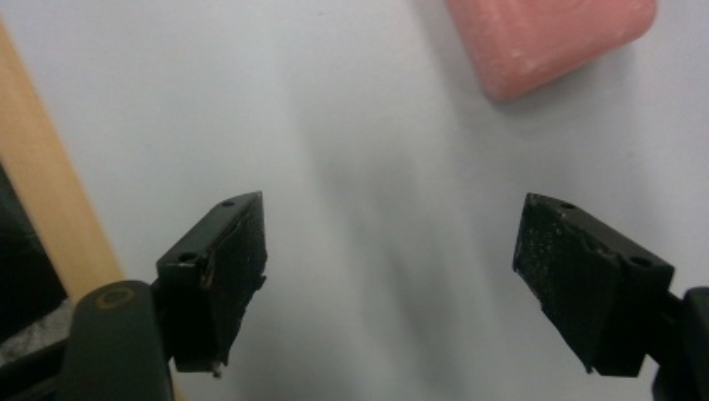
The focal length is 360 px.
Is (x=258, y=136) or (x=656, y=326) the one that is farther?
(x=258, y=136)

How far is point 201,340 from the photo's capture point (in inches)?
2.70

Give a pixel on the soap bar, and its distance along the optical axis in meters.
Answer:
[552,32], 0.114 meters

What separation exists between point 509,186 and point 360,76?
0.078 m

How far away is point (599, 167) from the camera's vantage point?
0.151 m

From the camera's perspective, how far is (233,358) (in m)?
0.174

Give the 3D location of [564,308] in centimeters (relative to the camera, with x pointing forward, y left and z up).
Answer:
(8.1, -4.7, -2.4)

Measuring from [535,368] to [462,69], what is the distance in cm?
14.0

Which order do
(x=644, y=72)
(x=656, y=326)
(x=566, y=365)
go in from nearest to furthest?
(x=656, y=326) < (x=644, y=72) < (x=566, y=365)

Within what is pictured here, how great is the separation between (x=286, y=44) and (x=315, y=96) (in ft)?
0.076

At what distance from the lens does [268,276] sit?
16.5 cm

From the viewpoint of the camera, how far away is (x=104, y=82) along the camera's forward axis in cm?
15.2

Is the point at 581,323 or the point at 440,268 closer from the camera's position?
the point at 581,323

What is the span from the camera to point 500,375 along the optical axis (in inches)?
6.71

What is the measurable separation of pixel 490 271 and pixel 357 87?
9.9 cm

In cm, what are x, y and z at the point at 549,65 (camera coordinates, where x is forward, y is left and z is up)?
(11.6, -6.3, 4.3)

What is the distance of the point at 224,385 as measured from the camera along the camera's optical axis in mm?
176

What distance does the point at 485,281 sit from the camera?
0.532ft
